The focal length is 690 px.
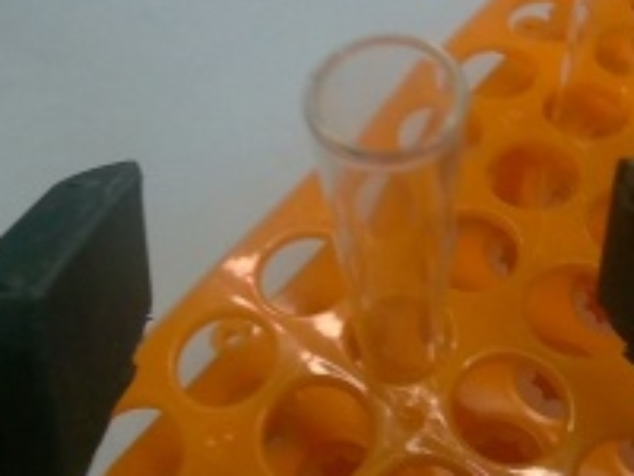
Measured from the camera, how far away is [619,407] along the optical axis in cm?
11.0

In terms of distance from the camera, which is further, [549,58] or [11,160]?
[11,160]

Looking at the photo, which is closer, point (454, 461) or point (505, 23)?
point (454, 461)

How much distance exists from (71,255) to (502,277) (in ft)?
0.270

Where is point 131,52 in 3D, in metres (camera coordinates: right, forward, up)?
(-0.072, 0.266, 0.072)

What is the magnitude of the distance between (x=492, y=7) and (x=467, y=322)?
9.0 centimetres

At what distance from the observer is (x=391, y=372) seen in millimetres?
118

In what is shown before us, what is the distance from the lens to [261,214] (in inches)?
8.21

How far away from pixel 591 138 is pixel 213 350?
88 mm

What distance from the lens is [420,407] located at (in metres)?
0.115

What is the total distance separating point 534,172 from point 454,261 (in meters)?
0.029

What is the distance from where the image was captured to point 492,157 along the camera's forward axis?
0.143 metres

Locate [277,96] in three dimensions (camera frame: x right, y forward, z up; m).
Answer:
(-0.014, 0.238, 0.049)

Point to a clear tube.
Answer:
(385, 195)

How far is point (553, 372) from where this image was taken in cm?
11.4

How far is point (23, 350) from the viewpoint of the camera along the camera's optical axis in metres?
0.070

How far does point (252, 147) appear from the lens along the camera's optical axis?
0.740 feet
